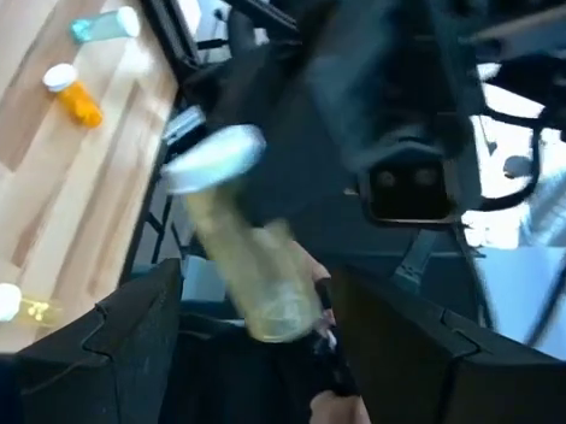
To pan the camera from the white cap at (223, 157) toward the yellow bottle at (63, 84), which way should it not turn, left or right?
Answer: right
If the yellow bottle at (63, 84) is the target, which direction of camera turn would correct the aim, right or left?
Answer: left
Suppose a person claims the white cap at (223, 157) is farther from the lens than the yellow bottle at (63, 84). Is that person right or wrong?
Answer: wrong
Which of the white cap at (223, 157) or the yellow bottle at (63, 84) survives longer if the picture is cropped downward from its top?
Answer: the white cap
